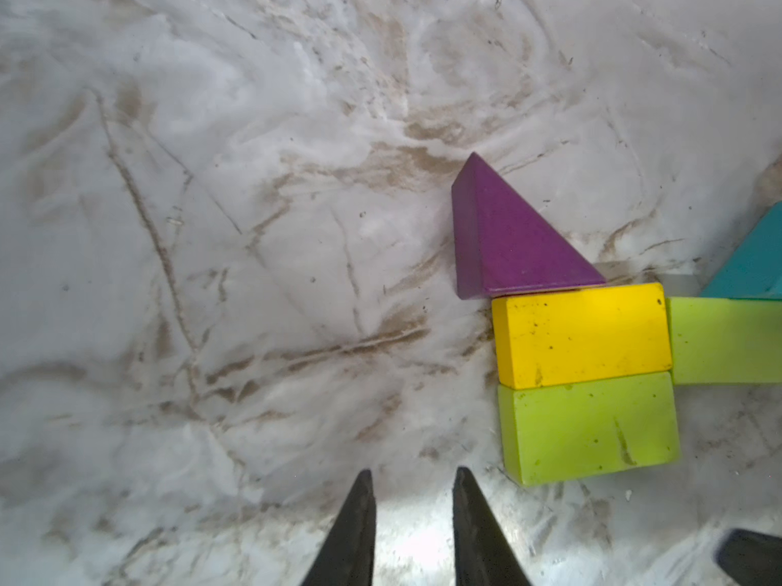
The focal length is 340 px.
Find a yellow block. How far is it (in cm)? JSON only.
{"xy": [594, 334], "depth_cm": 12.0}
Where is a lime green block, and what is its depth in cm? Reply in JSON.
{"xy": [580, 429], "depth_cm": 11.7}
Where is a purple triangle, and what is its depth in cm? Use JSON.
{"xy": [516, 257], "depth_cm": 10.3}
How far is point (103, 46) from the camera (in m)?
0.121
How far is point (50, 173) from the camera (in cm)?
11.6
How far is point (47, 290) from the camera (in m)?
0.113
